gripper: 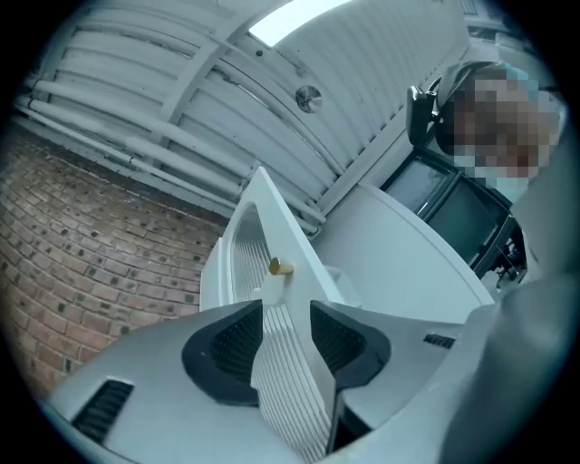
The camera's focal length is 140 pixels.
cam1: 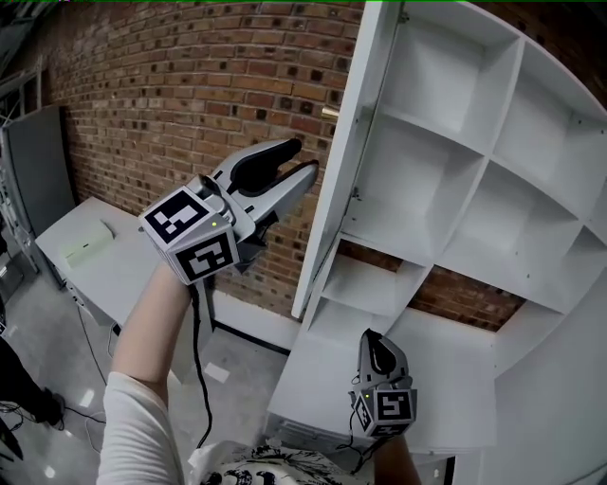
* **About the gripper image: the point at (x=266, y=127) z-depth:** 1.07 m
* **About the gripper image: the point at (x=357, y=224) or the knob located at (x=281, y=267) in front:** The knob located at (x=281, y=267)
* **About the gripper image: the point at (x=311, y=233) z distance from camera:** 1.63 m
